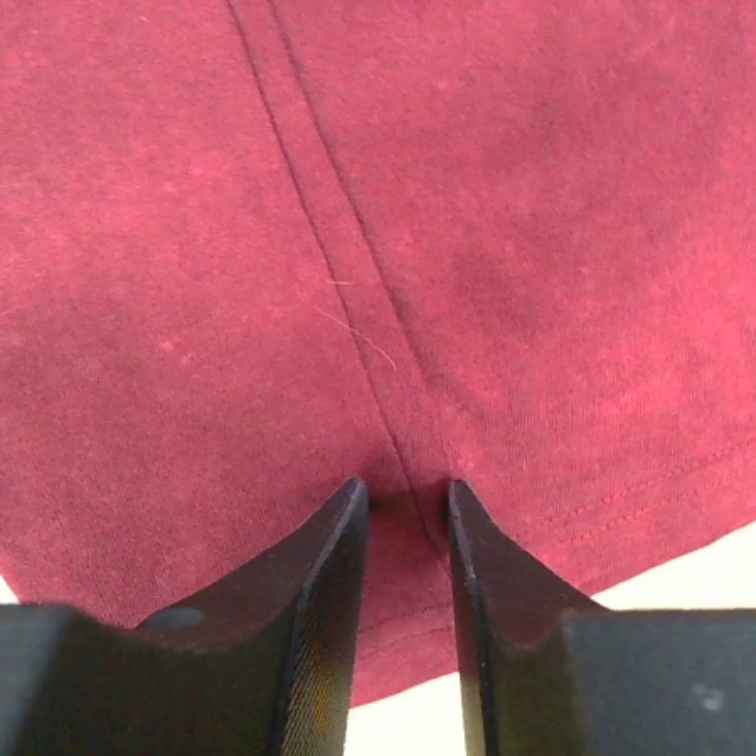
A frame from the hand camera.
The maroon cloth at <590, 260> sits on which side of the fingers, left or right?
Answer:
The maroon cloth at <590, 260>? right.
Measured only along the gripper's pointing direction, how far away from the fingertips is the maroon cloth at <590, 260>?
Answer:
The maroon cloth at <590, 260>: 41 mm.
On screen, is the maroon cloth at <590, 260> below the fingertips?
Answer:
No.
